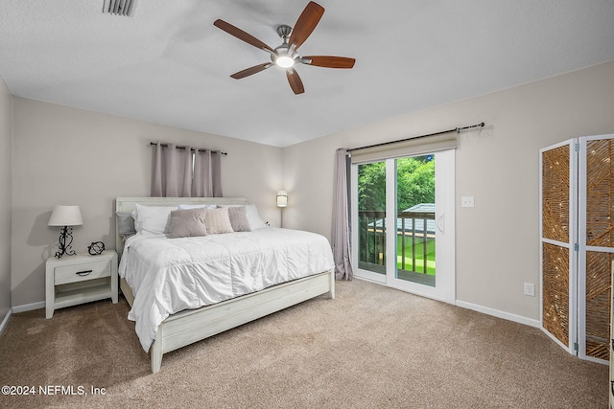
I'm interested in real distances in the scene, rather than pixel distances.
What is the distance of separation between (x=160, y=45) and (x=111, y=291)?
271 centimetres

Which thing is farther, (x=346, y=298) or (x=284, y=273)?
(x=346, y=298)

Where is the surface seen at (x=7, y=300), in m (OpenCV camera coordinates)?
(-3.01, 0.96, 2.58)

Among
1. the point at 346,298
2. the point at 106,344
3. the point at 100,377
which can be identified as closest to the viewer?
the point at 100,377

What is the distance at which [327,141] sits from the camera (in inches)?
173

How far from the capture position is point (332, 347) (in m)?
2.10

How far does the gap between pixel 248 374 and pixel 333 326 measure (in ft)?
3.13

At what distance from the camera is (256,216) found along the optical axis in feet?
13.0

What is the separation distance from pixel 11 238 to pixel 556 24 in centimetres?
517

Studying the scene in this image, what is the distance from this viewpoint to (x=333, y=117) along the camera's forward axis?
3.51m

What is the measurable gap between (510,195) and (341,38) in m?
2.25

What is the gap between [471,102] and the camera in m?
2.84

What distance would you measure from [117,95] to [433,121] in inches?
143

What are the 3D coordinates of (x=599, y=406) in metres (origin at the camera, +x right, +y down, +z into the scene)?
(1.68, 1.17, 1.48)

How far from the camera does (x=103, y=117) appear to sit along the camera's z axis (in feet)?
10.8

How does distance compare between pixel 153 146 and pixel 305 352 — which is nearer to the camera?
pixel 305 352

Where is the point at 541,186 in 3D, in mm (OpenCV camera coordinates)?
(2173, -169, 2377)

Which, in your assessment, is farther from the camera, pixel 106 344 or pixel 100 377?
pixel 106 344

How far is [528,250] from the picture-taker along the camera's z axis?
8.20 feet

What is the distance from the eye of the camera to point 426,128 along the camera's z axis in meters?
3.20

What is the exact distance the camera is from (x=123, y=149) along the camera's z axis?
344cm

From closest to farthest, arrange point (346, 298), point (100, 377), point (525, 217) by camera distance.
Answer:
1. point (100, 377)
2. point (525, 217)
3. point (346, 298)

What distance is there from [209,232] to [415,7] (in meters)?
2.87
